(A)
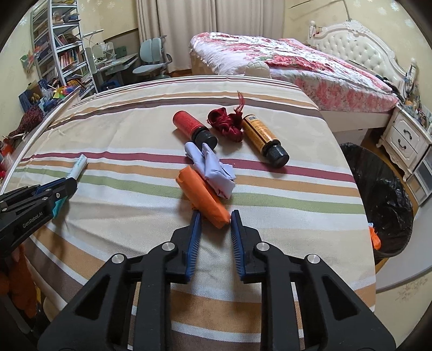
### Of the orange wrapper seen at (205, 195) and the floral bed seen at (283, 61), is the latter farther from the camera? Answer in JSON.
{"estimate": true}

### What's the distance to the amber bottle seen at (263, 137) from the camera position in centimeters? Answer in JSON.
{"estimate_cm": 16.1}

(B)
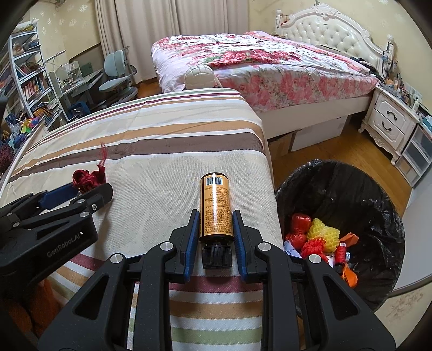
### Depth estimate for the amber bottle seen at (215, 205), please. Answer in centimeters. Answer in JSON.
{"estimate_cm": 11.1}

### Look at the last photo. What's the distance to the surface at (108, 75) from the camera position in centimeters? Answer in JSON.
{"estimate_cm": 170.2}

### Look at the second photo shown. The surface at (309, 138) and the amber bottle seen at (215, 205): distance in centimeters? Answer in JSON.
{"estimate_cm": 112.6}

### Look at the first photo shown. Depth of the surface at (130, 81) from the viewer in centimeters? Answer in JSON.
{"estimate_cm": 217.8}

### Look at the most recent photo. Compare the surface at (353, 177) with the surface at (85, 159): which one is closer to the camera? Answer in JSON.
{"estimate": "surface at (85, 159)"}

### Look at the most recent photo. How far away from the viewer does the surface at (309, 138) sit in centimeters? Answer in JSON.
{"estimate_cm": 100.1}

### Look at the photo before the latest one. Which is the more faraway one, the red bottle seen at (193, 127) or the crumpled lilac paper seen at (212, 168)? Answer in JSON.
{"estimate": "red bottle"}

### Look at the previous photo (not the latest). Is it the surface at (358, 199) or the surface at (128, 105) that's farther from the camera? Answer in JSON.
{"estimate": "surface at (128, 105)"}

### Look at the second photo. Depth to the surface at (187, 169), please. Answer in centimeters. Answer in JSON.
{"estimate_cm": 16.3}

